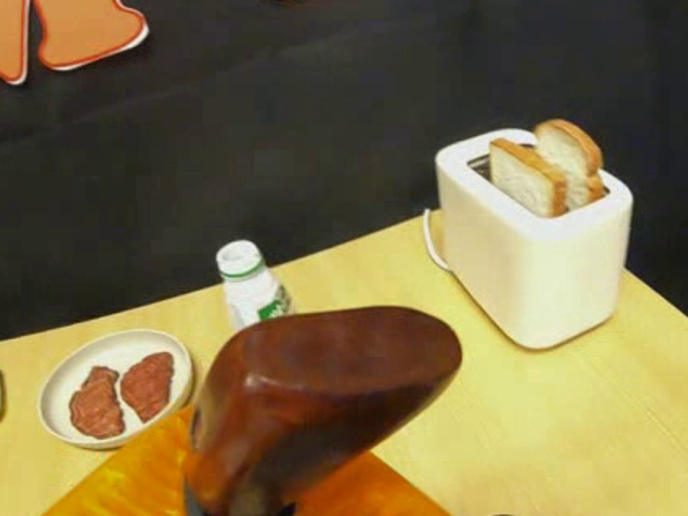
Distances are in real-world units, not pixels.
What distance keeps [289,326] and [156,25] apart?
25.60 inches

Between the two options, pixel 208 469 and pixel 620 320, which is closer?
pixel 208 469

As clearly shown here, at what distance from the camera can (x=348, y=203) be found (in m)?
0.801

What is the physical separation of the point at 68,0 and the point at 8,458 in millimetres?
672

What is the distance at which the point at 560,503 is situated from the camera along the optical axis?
347mm

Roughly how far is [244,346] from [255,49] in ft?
2.140

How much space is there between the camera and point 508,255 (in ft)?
1.482

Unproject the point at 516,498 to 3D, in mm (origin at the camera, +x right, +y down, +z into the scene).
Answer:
(150, 225, 366)

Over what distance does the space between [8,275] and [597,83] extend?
106.9cm

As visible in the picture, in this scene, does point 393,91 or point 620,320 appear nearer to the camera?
point 620,320

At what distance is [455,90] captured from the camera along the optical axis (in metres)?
0.732

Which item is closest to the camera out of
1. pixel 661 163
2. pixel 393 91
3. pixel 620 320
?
pixel 620 320

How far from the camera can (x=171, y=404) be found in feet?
1.691

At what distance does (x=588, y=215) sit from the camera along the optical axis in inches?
15.57

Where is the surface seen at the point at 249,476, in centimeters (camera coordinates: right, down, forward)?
(-1.3, 4.1, 7.8)

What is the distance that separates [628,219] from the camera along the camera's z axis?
0.408m

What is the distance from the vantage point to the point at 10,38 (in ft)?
1.714
